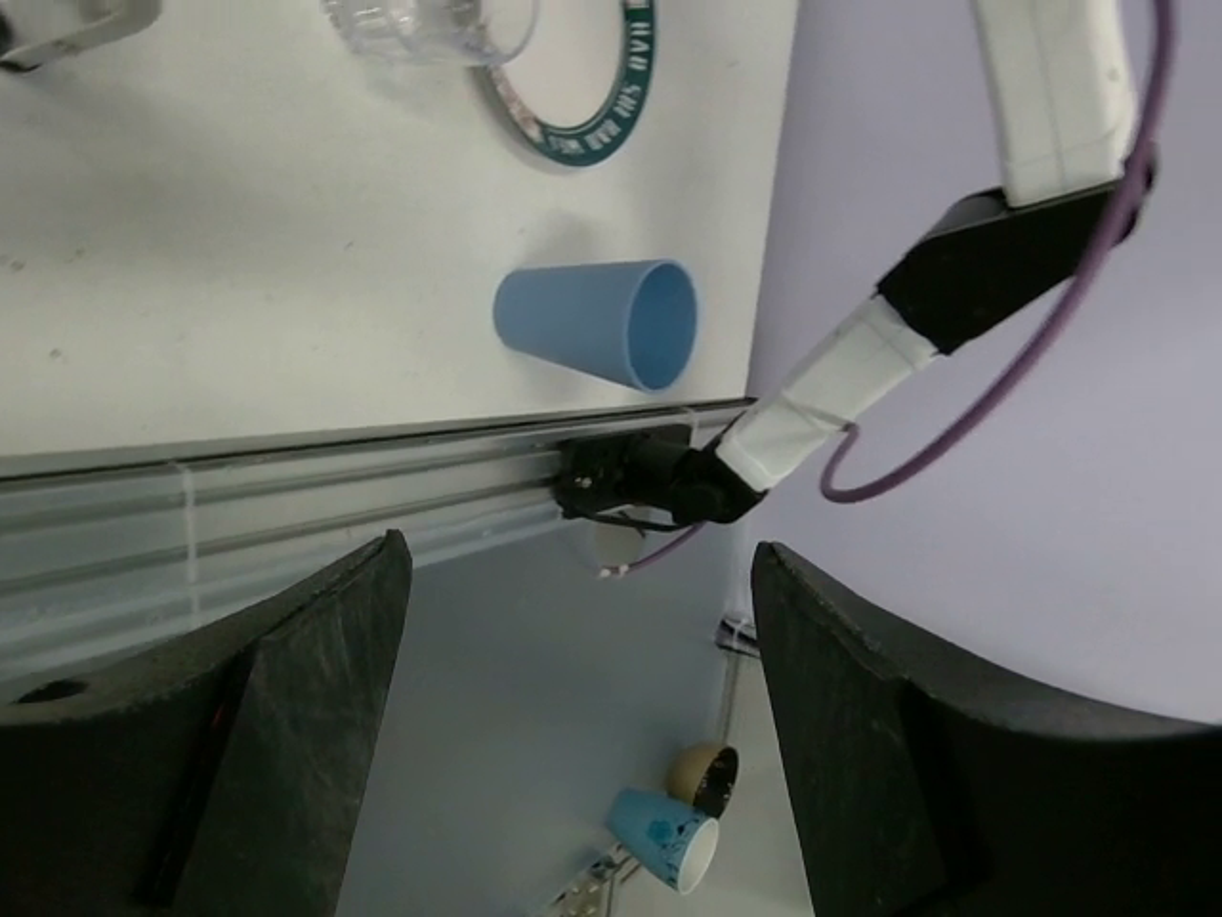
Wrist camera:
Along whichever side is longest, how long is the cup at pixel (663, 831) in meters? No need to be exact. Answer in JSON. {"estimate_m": 0.12}
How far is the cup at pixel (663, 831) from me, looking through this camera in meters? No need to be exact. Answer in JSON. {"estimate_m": 0.78}
